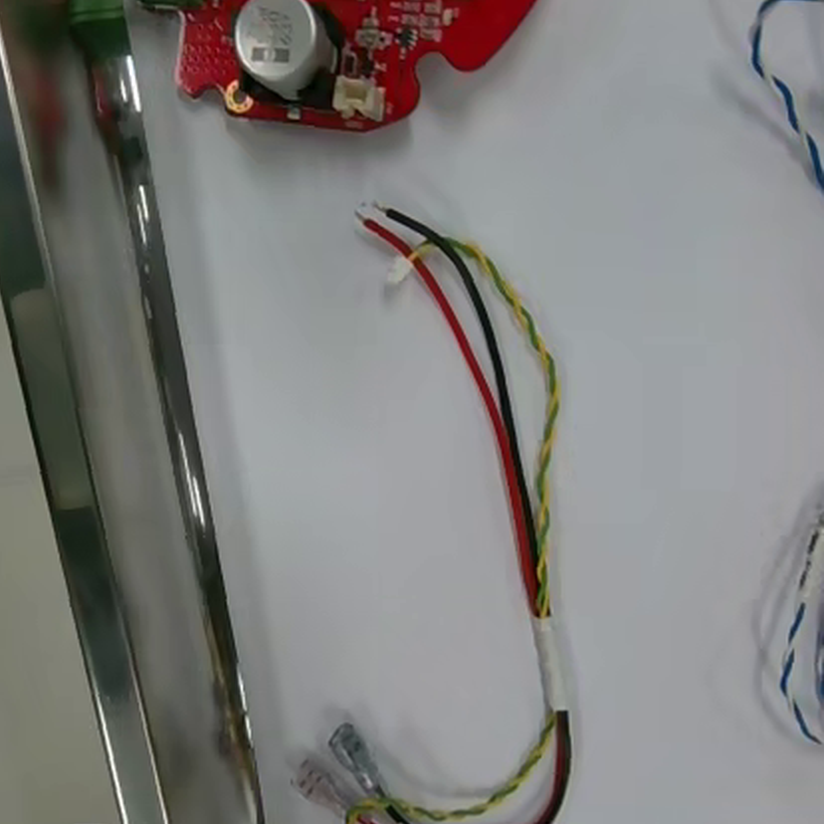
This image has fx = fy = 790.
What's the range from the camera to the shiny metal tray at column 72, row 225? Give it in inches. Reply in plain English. 6.0 inches.
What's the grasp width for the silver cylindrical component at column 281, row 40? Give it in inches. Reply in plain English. Probably around 0.6 inches.
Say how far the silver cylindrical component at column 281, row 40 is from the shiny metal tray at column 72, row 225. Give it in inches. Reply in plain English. approx 2.1 inches
